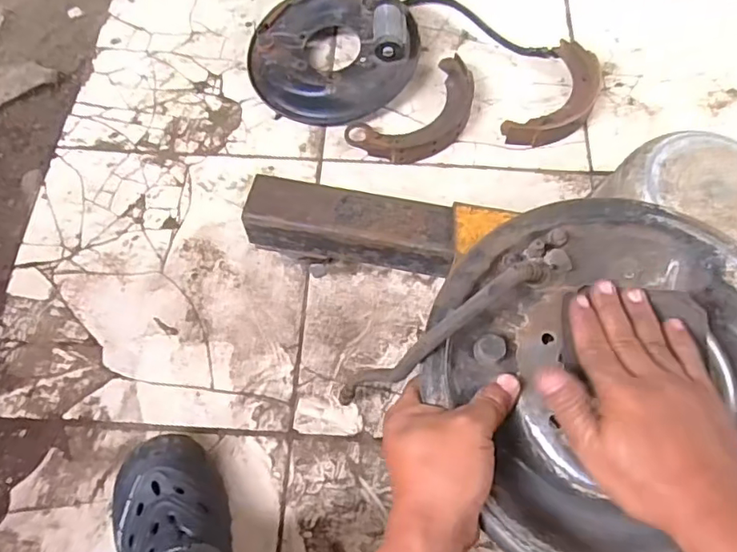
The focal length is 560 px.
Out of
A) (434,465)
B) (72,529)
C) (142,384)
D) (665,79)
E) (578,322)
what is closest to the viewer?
(434,465)

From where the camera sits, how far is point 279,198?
0.616 m

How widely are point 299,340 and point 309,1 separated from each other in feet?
1.802

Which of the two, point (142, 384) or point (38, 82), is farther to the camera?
point (38, 82)

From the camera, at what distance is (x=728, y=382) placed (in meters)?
0.386

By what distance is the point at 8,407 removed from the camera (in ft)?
2.249

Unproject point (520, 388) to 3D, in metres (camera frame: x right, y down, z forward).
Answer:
(0.104, 0.077, 0.384)

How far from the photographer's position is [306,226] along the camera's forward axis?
0.613m

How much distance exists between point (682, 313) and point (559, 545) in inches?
7.08

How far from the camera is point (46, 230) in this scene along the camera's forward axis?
0.777 m

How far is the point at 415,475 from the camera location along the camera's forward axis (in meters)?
0.336

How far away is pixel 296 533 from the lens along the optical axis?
2.057 ft

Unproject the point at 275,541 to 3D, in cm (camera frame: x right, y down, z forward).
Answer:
(-10.2, 29.3, 62.1)

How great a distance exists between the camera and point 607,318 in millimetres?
388

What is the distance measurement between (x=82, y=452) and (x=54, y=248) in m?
0.286

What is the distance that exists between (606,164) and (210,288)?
0.598 meters

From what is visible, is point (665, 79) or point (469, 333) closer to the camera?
point (469, 333)

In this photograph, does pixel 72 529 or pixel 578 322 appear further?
pixel 72 529

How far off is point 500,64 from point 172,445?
743 mm

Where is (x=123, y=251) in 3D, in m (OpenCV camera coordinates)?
(-0.338, -0.034, 0.773)

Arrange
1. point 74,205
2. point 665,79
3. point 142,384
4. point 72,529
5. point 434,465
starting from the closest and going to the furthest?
point 434,465 → point 72,529 → point 142,384 → point 74,205 → point 665,79

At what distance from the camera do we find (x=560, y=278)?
0.411 meters

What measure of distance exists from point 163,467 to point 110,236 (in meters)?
0.350
